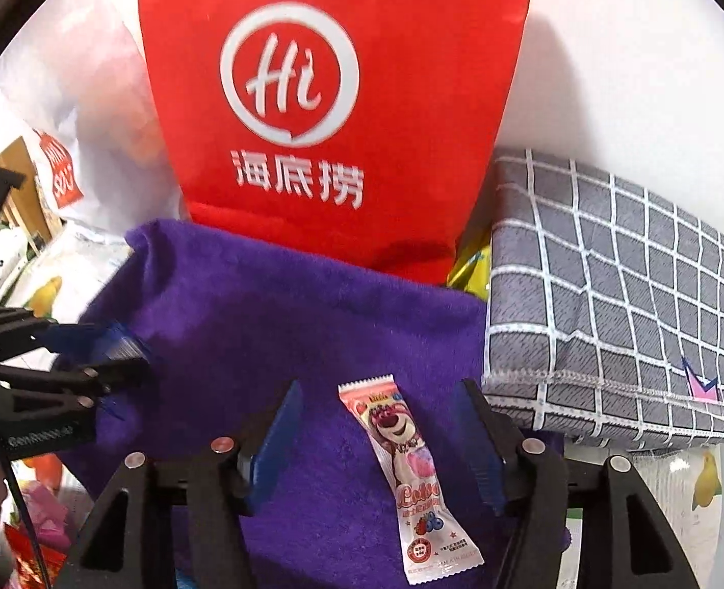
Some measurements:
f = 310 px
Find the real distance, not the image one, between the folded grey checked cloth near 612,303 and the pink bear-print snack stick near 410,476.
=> ~178 millimeters
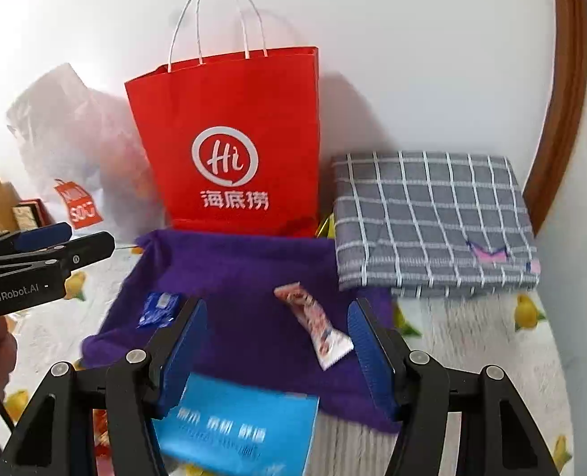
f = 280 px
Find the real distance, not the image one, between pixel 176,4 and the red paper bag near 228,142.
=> ~262 millimeters
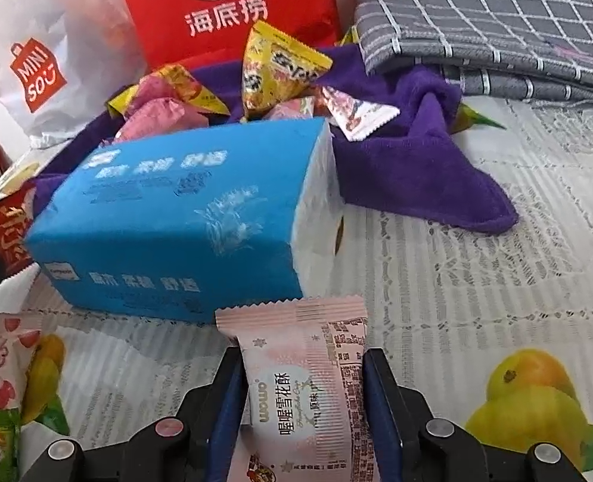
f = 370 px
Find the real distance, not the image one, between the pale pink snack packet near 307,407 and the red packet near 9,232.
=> ~217 millimeters
